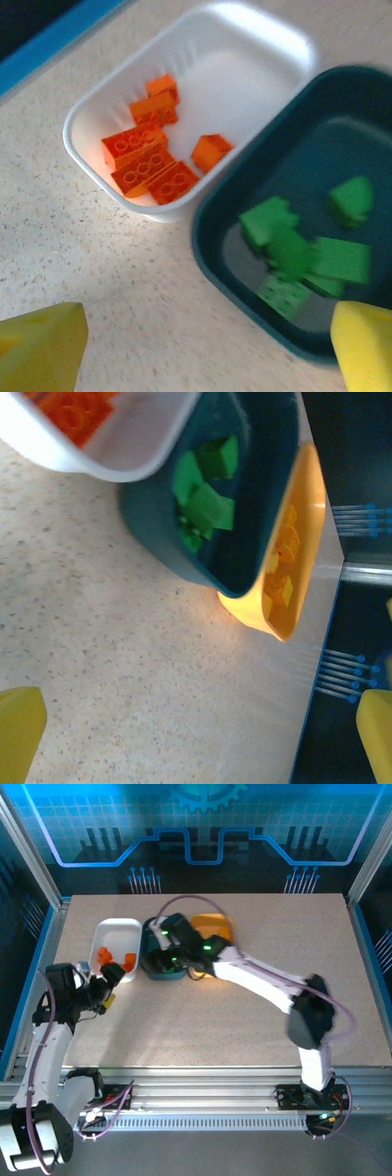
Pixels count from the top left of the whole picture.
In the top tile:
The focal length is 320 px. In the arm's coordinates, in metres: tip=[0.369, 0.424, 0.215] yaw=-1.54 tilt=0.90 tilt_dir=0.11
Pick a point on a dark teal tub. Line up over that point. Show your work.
Dark teal tub: pixel (215, 237)
Spot straight below the gripper: (234, 336)
Error right in the image ≈ -0.013 m
Error up in the image ≈ 0.085 m
Image right, in the arm's axes = (cos(yaw), sin(yaw)) = (cos(-1.54), sin(-1.54)) = (0.031, -1.000)
Image up, in the arm's axes = (-sin(yaw), cos(yaw)) = (1.000, 0.031)
Move = error right × image right + error up × image up = -0.013 × (0.031, -1.000) + 0.085 × (1.000, 0.031) = (0.085, 0.016) m
New position = tip + move = (0.369, 0.424) + (0.085, 0.016) = (0.454, 0.440) m
Distance to move = √(0.085² + 0.016²) = 0.086 m
Lined up to begin with (within 0.02 m)? 0.086 ≥ 0.02, so no
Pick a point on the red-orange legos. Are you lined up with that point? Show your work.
Red-orange legos: pixel (150, 163)
Spot straight below the gripper: (234, 336)
Error right in the image ≈ -0.080 m
Error up in the image ≈ 0.169 m
Image right, in the arm's axes = (cos(yaw), sin(yaw)) = (cos(-1.54), sin(-1.54)) = (0.031, -1.000)
Image up, in the arm's axes = (-sin(yaw), cos(yaw)) = (1.000, 0.031)
Move = error right × image right + error up × image up = -0.080 × (0.031, -1.000) + 0.169 × (1.000, 0.031) = (0.167, 0.085) m
New position = tip + move = (0.369, 0.424) + (0.167, 0.085) = (0.536, 0.509) m
Distance to move = √(0.167² + 0.085²) = 0.187 m
Lined up (within 0.02 m)? 0.187 ≥ 0.02, so no
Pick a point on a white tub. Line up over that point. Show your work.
White tub: pixel (268, 37)
Spot straight below the gripper: (234, 336)
Error right in the image ≈ 0.055 m
Error up in the image ≈ 0.309 m
Image right, in the arm's axes = (cos(yaw), sin(yaw)) = (cos(-1.54), sin(-1.54)) = (0.031, -1.000)
Image up, in the arm's axes = (-sin(yaw), cos(yaw)) = (1.000, 0.031)
Move = error right × image right + error up × image up = 0.055 × (0.031, -1.000) + 0.309 × (1.000, 0.031) = (0.311, -0.045) m
New position = tip + move = (0.369, 0.424) + (0.311, -0.045) = (0.680, 0.379) m
Distance to move = √(0.311² + (-0.045)²) = 0.314 m
Lined up to begin with (within 0.02 m)? 0.314 ≥ 0.02, so no
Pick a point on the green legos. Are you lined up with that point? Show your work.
Green legos: pixel (308, 249)
Spot straight below the gripper: (234, 336)
Error right in the image ≈ 0.062 m
Error up in the image ≈ 0.061 m
Image right, in the arm's axes = (cos(yaw), sin(yaw)) = (cos(-1.54), sin(-1.54)) = (0.031, -1.000)
Image up, in the arm's axes = (-sin(yaw), cos(yaw)) = (1.000, 0.031)
Move = error right × image right + error up × image up = 0.062 × (0.031, -1.000) + 0.061 × (1.000, 0.031) = (0.063, -0.060) m
New position = tip + move = (0.369, 0.424) + (0.063, -0.060) = (0.432, 0.364) m
Distance to move = √(0.063² + (-0.060)²) = 0.087 m
Lined up (within 0.02 m)? 0.087 ≥ 0.02, so no
